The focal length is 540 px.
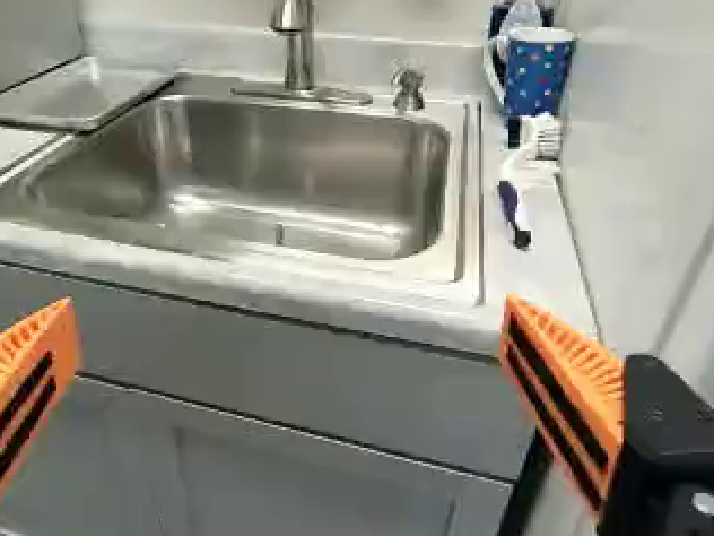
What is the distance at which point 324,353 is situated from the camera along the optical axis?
1.785 feet

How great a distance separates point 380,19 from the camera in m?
0.900

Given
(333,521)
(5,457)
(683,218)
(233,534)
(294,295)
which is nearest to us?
(5,457)

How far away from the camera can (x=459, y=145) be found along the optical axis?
2.506 feet

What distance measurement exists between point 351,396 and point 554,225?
289mm

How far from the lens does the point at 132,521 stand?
0.798 metres

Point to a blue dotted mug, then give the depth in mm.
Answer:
(536,75), 740 mm

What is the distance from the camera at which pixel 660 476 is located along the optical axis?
0.125 m

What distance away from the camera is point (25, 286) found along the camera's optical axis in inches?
22.49

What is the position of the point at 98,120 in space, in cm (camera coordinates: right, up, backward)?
(-39.6, 22.4, -75.6)

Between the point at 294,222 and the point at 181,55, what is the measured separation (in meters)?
0.405

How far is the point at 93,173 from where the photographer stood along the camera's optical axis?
75.5cm

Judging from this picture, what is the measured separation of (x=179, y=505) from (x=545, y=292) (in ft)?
1.824

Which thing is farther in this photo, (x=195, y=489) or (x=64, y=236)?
(x=195, y=489)

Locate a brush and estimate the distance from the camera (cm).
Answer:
(532, 159), 71.9 cm

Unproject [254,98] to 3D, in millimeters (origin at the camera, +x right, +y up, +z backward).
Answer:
(-176, 291, -876)

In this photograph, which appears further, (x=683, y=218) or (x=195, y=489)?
(x=195, y=489)

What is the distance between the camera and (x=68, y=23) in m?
0.920

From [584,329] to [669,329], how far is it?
137mm

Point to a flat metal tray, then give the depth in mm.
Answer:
(75, 93), 857 mm

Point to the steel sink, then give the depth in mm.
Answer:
[240,179], 933 mm
